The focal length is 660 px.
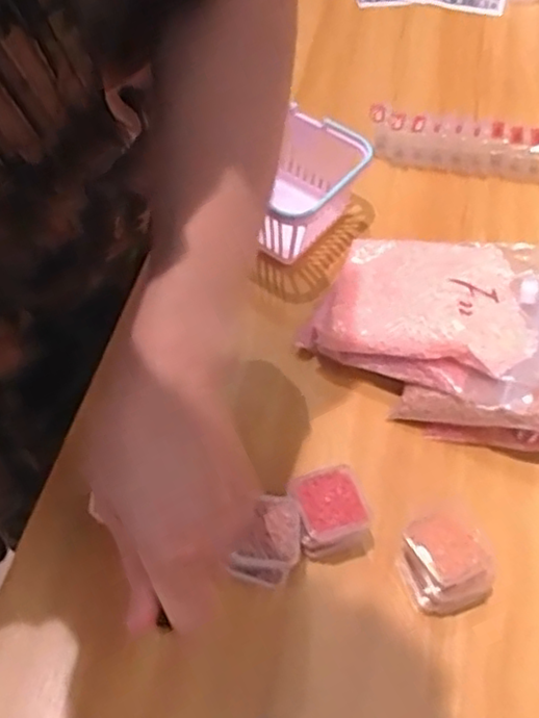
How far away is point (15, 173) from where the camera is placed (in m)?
0.272

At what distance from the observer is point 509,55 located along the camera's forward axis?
0.837m

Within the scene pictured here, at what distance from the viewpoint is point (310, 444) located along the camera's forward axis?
0.536 meters

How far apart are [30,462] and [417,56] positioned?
25.88 inches

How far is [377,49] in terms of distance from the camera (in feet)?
2.801

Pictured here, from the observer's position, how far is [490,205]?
26.99 inches

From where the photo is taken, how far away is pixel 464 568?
445mm

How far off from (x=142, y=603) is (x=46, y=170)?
0.200 m

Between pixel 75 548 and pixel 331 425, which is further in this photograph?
pixel 331 425

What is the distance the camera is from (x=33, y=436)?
23.52 inches

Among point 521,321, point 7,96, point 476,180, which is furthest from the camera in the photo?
point 476,180

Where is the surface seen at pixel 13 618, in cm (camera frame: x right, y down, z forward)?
(-17.8, 17.9, 44.7)

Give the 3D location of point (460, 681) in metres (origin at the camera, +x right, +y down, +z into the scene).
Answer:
(0.121, 0.207, 0.451)

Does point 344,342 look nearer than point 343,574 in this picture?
No

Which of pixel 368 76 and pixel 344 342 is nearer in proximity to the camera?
pixel 344 342

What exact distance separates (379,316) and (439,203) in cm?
21.5

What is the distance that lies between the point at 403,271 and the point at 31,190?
352 mm

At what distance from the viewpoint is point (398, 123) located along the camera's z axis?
0.692m

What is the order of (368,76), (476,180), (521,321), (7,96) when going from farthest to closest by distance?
(368,76) > (476,180) > (521,321) > (7,96)

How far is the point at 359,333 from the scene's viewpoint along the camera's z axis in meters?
0.539

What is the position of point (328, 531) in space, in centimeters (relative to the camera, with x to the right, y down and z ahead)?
(3.7, 11.4, 45.0)

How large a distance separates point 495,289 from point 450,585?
0.234 m

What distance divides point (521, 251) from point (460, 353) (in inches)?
4.61
